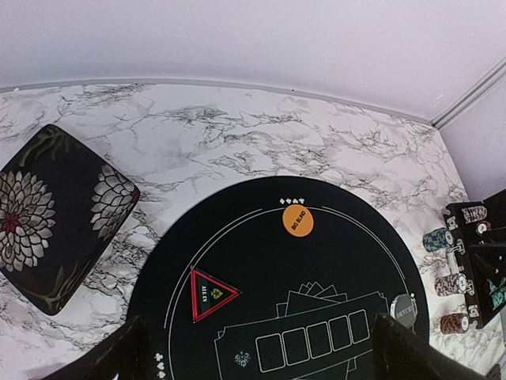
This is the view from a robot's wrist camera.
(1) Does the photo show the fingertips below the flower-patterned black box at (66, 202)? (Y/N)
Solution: Y.
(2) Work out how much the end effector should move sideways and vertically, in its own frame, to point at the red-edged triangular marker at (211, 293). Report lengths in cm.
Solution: Left: 5.7 centimetres and down: 14.4 centimetres.
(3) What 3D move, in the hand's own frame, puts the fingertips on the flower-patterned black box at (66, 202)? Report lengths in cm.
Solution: Left: 24.5 centimetres, down: 3.7 centimetres and forward: 18.6 centimetres.
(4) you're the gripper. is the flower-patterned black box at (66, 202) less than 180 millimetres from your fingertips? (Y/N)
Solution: N.
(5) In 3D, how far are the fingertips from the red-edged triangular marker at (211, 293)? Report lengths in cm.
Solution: 22.5 centimetres.
